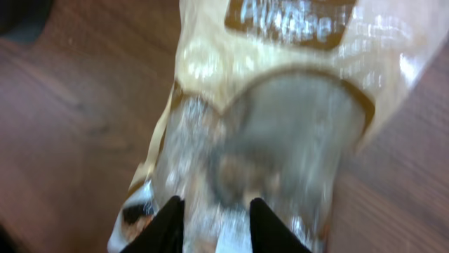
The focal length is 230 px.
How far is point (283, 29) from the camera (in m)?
0.133
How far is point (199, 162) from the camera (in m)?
0.141
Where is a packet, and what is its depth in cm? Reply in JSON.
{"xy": [298, 70], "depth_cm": 13.3}
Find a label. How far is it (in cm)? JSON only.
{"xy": [303, 23], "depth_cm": 12.9}
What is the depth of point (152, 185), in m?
0.155
